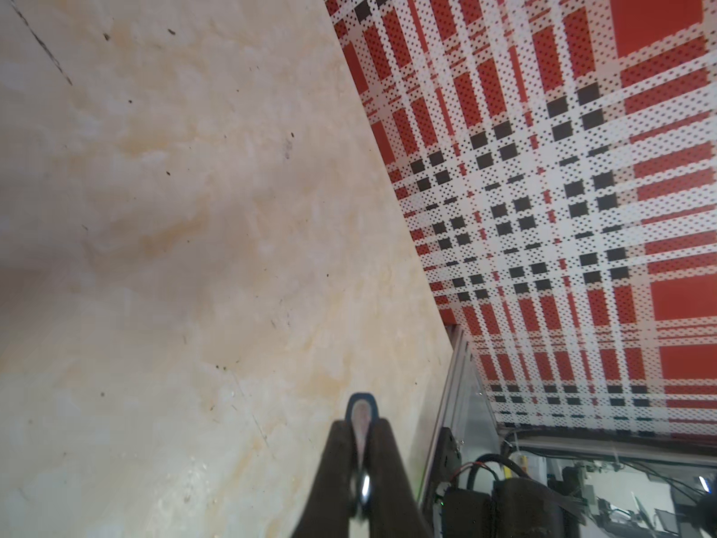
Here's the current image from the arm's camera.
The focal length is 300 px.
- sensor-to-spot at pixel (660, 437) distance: 55.4 centimetres
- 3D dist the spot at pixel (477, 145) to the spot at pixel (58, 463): 52.0 centimetres
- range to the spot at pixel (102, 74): 17.2 centimetres
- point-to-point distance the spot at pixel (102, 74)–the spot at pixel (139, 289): 11.7 centimetres
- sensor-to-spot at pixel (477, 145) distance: 46.0 centimetres
